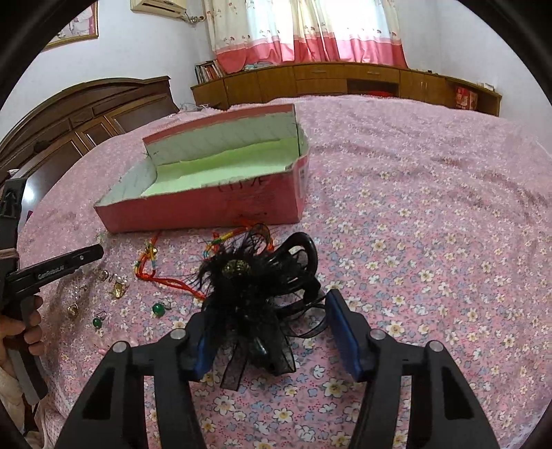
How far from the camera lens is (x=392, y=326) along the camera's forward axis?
0.333ft

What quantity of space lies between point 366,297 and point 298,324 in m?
0.045

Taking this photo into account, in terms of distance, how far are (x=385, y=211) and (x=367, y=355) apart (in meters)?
0.138

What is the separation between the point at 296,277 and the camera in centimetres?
11.5

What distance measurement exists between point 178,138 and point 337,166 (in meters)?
0.251

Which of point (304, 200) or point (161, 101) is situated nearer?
point (304, 200)

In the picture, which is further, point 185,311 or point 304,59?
point 304,59

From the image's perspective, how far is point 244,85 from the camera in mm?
1721

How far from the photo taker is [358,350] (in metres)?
0.068

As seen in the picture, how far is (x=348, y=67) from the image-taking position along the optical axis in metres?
1.452

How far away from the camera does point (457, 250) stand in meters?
0.125

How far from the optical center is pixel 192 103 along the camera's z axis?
1.818 meters

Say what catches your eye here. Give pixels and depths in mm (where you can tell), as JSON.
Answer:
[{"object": "flowered pink bedspread", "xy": [431, 242], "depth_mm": 136}, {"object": "dark wooden headboard", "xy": [86, 114]}]

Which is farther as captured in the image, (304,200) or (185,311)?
(304,200)

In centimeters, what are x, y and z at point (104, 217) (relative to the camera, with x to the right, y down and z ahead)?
(-22.7, -3.0, 21.1)

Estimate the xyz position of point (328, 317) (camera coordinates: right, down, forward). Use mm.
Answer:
(27, 40, 104)

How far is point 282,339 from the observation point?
0.325 feet

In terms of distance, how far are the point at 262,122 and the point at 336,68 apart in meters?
2.009
